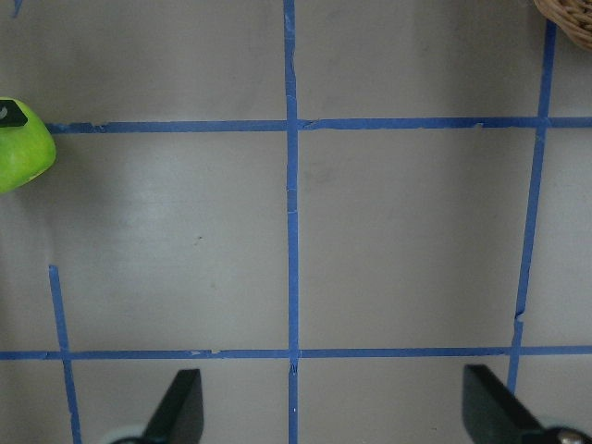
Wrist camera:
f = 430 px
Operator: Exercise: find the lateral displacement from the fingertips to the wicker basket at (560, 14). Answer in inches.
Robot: Right by 7.2 inches
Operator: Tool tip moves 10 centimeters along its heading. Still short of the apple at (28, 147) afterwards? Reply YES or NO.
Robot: YES
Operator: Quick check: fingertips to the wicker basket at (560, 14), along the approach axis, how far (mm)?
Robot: Roughly 175 millimeters
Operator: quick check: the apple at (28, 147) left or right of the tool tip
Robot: Left
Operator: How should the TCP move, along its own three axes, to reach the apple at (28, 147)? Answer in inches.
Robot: Left by 9.4 inches, up by 4.0 inches and forward by 8.2 inches
